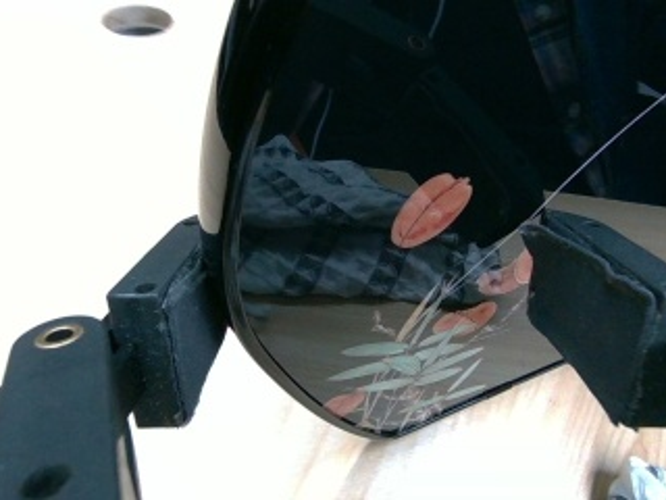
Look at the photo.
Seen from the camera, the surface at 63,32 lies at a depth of 0.323 meters.
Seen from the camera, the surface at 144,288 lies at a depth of 0.075 meters.
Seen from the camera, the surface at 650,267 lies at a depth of 0.076 meters.
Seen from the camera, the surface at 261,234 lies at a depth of 0.078 meters.
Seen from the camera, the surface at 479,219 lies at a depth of 0.093 meters.
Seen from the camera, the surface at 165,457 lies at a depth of 0.163 meters.
